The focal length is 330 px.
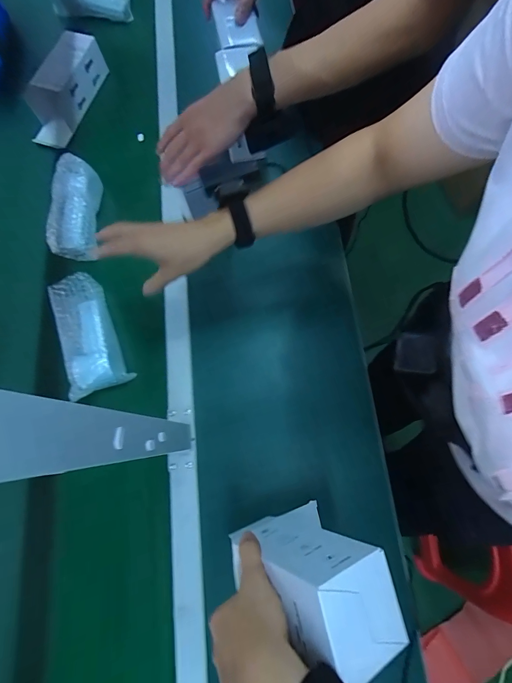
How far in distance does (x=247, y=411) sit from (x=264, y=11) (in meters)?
0.786

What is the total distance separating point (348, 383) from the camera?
63.2 centimetres

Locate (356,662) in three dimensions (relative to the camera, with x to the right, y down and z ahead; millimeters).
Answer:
(72, 232, 239)

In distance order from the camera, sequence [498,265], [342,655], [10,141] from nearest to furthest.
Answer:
[498,265], [342,655], [10,141]

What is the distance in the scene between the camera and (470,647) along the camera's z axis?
1.009 m

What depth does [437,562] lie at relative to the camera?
1.058 m

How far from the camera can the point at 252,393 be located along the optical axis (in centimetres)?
65.3

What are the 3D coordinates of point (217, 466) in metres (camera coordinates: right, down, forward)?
(-0.071, 0.229, 0.609)

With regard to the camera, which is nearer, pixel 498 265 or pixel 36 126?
pixel 498 265

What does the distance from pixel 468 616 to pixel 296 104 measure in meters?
1.461

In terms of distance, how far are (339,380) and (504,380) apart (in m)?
0.435

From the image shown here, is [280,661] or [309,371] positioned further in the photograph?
[309,371]

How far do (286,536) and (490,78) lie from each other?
0.424 meters

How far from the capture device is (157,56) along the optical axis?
905 millimetres

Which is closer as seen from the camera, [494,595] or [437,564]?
[494,595]

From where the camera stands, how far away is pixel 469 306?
0.223 m

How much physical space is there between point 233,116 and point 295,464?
551 millimetres

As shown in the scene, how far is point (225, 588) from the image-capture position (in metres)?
0.508

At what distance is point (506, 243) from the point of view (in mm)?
196

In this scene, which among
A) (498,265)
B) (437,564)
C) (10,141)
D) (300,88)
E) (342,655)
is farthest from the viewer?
(437,564)

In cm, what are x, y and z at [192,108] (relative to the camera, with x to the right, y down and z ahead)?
(-8.3, -30.1, 42.9)

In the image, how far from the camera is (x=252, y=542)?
1.087ft

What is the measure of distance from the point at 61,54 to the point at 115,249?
0.546m
